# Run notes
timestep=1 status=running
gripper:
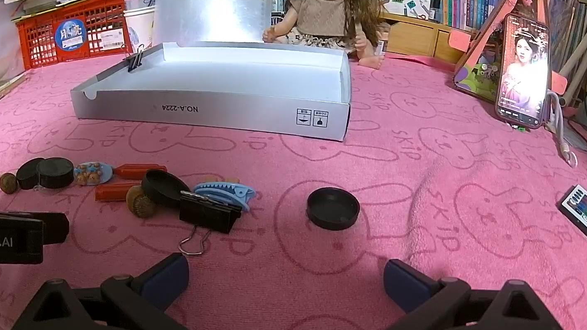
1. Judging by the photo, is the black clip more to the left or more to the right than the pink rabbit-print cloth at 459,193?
Left.
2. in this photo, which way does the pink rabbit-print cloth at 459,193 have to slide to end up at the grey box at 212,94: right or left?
Left.
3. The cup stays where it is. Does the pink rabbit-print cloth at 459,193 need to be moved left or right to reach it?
Left.
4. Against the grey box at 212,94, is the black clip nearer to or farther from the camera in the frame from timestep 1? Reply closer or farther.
Closer.
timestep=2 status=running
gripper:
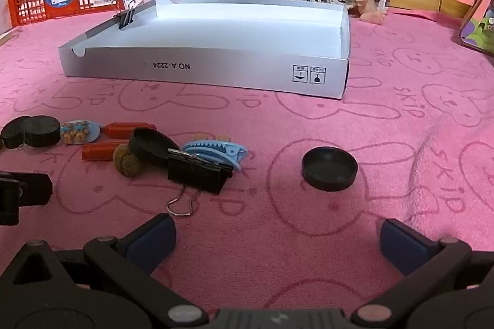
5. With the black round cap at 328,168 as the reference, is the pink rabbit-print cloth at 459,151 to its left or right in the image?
Right.
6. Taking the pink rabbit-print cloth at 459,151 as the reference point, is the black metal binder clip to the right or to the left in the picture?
Left.
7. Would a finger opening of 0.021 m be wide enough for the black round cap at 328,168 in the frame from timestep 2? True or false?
False.
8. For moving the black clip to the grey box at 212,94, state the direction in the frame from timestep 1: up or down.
Up.
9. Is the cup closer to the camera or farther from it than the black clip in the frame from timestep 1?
Farther.
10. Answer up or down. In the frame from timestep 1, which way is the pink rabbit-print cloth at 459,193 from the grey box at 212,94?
Down.
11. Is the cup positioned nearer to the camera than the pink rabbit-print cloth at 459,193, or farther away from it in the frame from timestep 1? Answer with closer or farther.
Farther.
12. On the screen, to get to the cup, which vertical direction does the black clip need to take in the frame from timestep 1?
Up.
